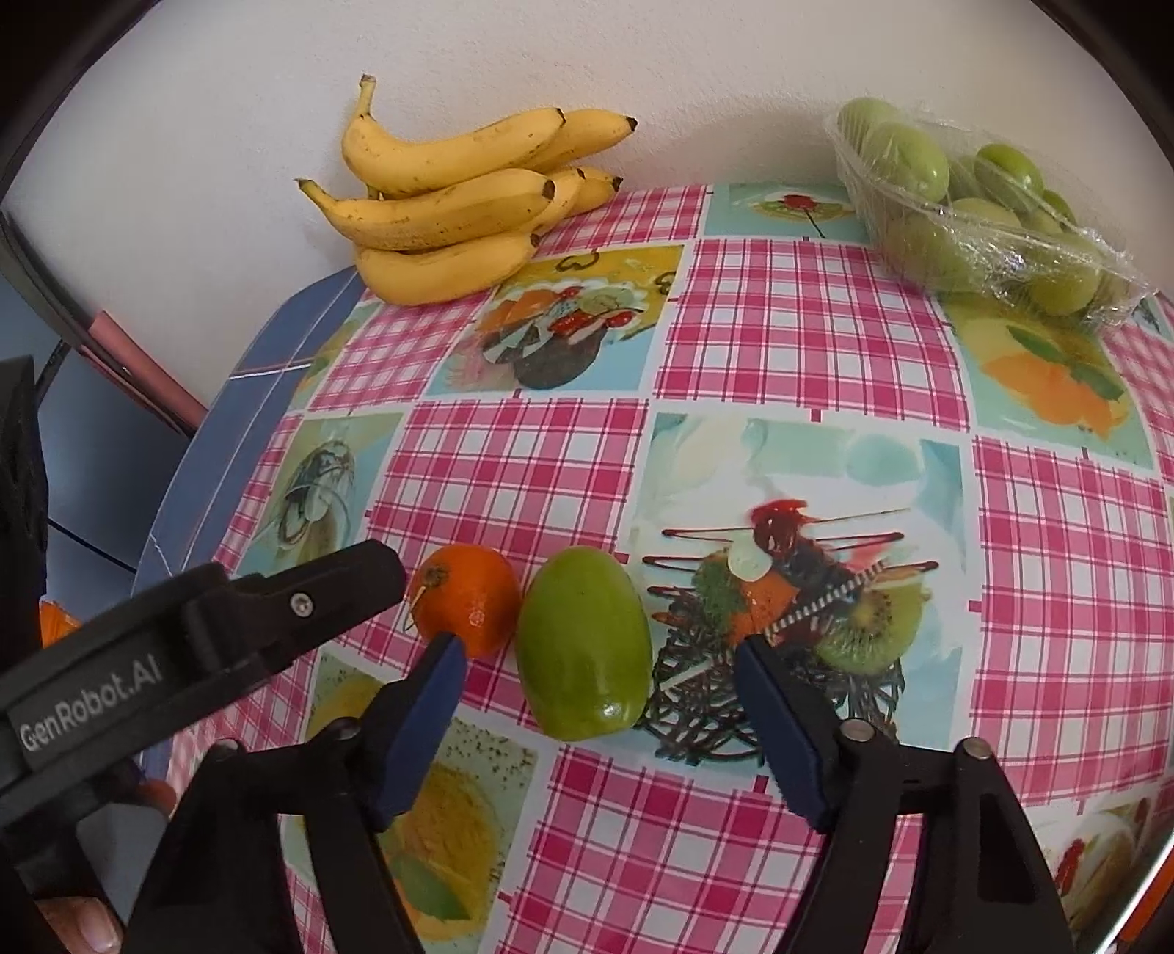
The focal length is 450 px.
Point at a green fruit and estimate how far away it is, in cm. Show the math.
Pixel: (580, 643)
Edge pixels: (516, 653), (648, 631)
Size in the image = √((648 - 516)² + (653 - 631)²) = 134 px
Physical size ≈ 3.6 cm
Depth = focal length × physical size / size in the image = 450 × 3.6 / 134 = 12.1 cm
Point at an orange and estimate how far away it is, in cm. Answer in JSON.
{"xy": [462, 591], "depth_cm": 12.7}
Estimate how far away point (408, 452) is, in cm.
20.5
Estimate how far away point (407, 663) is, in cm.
15.7
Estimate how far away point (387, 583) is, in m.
0.110
